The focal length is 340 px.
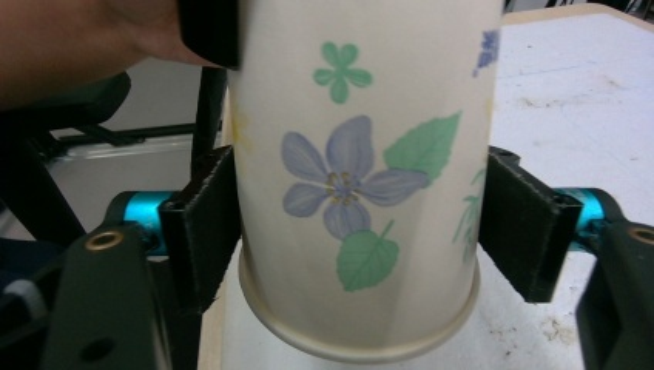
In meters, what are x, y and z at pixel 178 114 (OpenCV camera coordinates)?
(-0.682, -0.320, 1.535)

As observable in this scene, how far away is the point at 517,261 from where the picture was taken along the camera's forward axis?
85 millimetres

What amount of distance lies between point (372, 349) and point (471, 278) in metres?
0.036

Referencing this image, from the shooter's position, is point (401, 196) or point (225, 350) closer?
point (401, 196)

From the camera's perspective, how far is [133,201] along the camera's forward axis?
0.278 feet

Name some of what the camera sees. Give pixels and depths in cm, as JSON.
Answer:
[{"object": "cup", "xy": [347, 178], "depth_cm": 7.2}]

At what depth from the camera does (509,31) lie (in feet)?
1.440

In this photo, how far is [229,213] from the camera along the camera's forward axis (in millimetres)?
95

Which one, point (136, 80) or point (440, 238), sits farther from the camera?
point (136, 80)

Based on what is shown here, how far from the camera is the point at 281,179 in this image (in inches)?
3.00

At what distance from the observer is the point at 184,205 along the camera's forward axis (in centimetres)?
7.4

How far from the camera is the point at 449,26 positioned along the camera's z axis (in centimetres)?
6.2

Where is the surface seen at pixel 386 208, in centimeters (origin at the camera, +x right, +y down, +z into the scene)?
(1.3, 0.5, 7.4)

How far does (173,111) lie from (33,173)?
4.302ft

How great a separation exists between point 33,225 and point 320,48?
48.1 centimetres

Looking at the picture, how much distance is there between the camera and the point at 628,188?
0.236 meters

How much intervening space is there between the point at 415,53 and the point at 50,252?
15.28 inches
